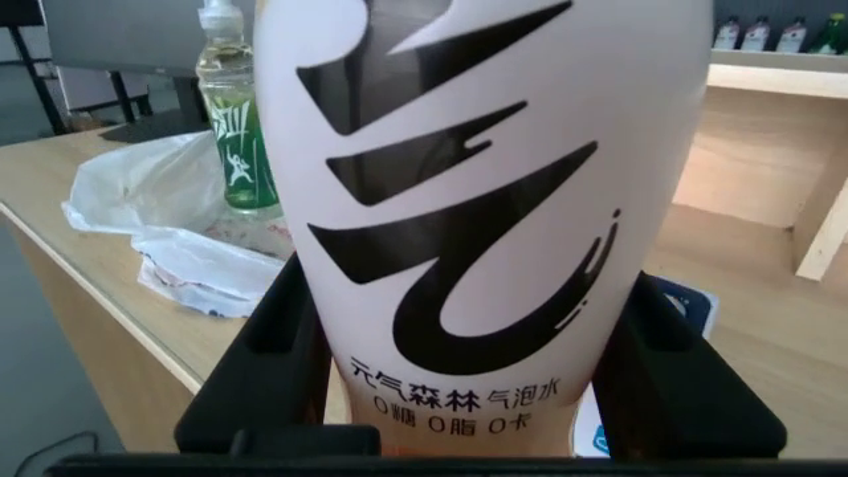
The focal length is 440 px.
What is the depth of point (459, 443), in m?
0.083
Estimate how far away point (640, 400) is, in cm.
7.7
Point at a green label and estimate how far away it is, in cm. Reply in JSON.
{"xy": [248, 180], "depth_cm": 48.0}
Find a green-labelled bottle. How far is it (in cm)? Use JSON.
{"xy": [826, 39], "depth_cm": 138.6}
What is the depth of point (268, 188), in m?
0.493
